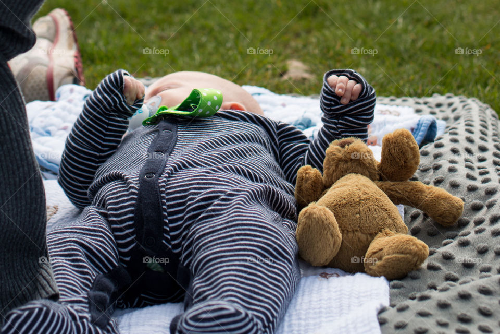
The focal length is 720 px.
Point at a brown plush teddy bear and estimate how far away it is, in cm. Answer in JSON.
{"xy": [367, 207], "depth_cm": 73.5}
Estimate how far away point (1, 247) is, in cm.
64.5
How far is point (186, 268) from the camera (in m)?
0.726
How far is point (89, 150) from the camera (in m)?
0.878
